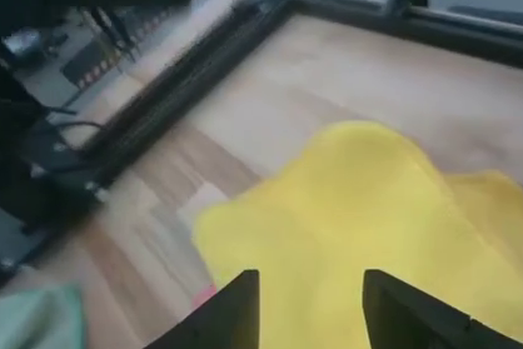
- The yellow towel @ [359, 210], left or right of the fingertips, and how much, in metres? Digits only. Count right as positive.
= +0.033
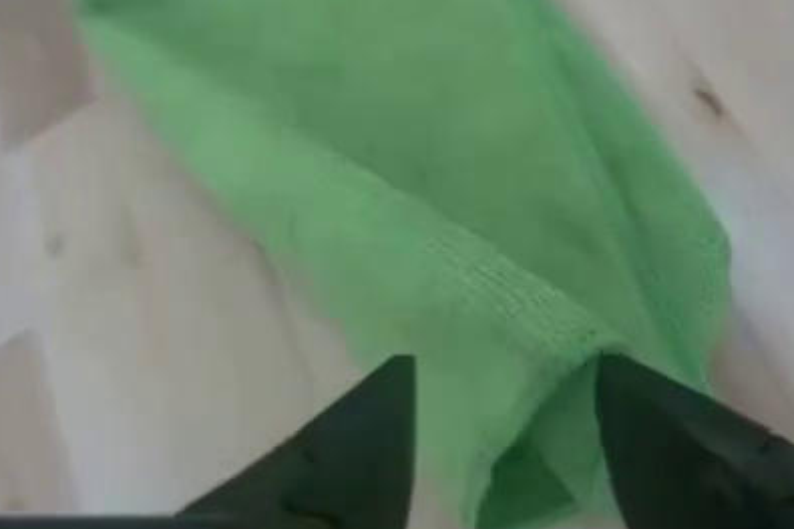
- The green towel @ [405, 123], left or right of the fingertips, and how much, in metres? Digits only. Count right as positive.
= -0.023
